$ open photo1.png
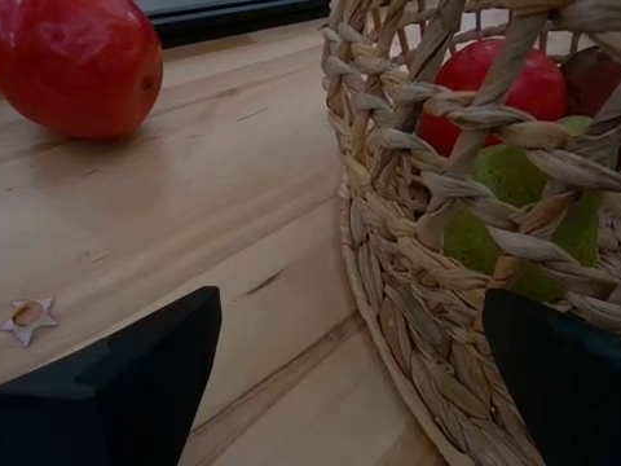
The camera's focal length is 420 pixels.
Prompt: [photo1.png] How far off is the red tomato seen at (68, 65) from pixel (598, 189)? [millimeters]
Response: Approx. 226 millimeters.

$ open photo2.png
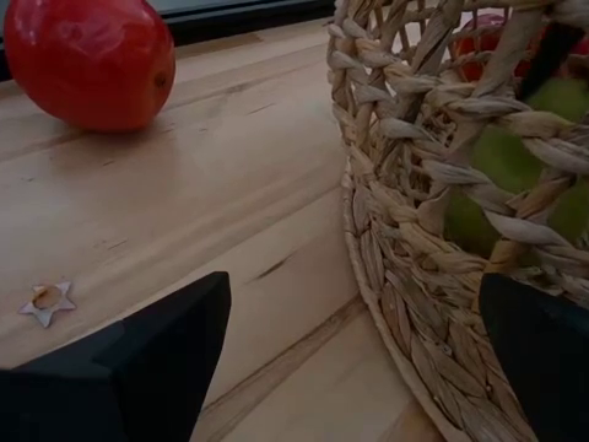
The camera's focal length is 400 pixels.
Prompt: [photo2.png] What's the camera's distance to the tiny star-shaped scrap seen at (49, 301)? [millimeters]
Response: Approx. 187 millimeters.

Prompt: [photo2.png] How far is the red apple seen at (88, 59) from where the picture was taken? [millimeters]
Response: Approx. 211 millimeters.

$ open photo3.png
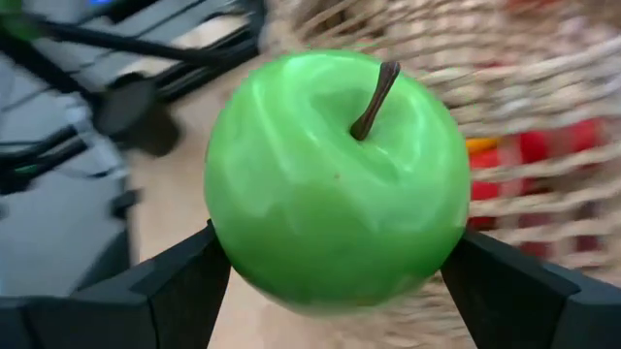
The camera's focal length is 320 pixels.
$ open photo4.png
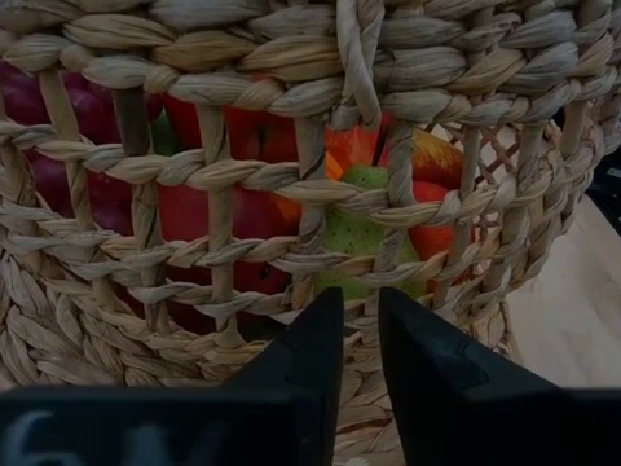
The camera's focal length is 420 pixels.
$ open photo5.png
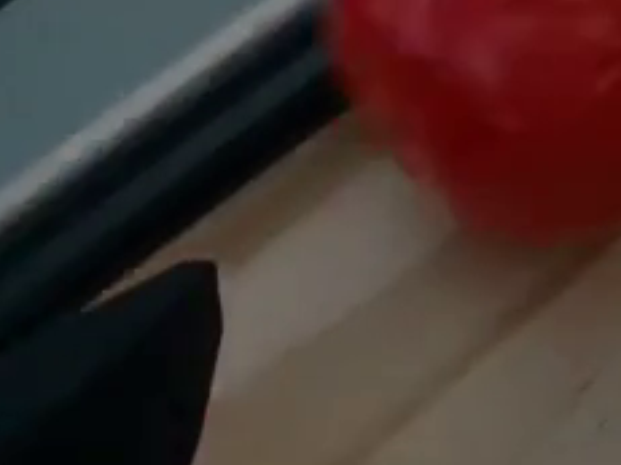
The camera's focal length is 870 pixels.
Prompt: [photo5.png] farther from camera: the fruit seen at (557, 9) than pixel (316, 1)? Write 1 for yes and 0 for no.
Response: 0

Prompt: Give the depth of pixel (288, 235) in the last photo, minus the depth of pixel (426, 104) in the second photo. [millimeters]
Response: 75 millimeters.

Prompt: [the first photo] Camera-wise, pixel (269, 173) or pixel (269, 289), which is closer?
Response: Pixel (269, 289).

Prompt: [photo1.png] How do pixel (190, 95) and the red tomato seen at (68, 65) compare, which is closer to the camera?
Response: The red tomato seen at (68, 65).

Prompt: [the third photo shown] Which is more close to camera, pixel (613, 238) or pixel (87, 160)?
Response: Pixel (613, 238).

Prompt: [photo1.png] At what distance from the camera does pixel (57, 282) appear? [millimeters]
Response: Approx. 194 millimeters.

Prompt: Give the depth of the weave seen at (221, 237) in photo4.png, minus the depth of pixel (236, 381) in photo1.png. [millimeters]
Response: -83 millimeters.

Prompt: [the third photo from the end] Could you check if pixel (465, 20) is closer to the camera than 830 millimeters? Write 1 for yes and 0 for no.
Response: 1

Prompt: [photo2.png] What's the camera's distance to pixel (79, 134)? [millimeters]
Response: Approx. 258 millimeters.

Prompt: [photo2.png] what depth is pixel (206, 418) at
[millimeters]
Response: Approx. 163 millimeters.

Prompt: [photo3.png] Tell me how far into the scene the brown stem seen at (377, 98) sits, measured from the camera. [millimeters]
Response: Approx. 76 millimeters.

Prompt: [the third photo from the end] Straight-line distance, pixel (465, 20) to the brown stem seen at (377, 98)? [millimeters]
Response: Approx. 372 millimeters.

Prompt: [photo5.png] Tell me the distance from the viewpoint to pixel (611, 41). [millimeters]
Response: Approx. 119 millimeters.

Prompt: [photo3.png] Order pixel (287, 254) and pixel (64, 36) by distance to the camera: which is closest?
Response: Pixel (287, 254).

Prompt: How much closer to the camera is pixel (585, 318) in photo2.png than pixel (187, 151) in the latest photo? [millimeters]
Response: 117 millimeters.

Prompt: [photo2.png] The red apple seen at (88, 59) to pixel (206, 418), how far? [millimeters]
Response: Approx. 183 millimeters.

